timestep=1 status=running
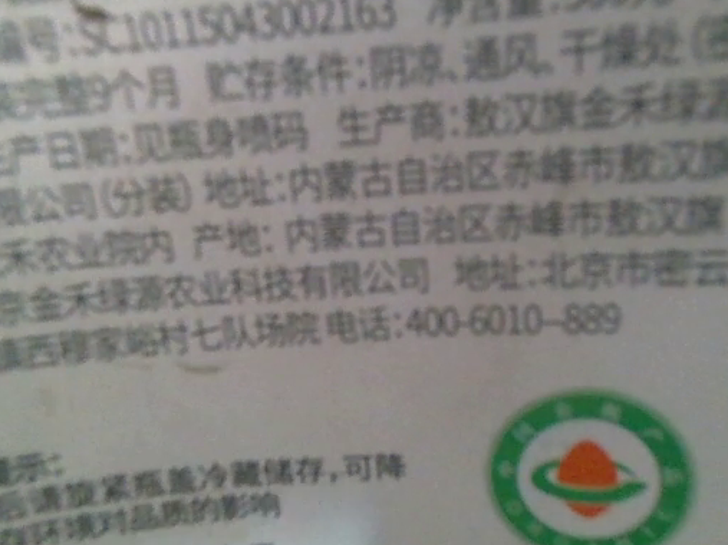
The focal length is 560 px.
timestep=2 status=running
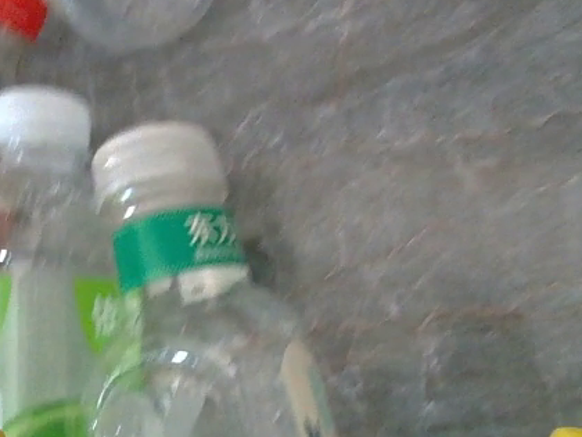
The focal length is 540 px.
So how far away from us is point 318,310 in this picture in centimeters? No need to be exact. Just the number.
18
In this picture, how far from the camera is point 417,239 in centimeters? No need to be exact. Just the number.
17
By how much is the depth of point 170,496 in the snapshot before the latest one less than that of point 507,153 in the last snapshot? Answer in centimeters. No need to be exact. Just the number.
11
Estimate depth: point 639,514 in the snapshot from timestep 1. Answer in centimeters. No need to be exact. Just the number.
5
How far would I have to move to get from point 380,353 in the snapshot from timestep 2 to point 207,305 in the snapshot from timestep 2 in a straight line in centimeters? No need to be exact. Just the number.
6
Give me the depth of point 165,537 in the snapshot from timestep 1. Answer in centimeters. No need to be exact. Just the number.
6
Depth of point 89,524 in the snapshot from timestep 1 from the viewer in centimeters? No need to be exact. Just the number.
6
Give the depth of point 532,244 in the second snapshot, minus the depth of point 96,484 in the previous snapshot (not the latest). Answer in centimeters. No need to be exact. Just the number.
10
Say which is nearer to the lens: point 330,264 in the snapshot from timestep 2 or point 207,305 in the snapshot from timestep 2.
point 207,305 in the snapshot from timestep 2
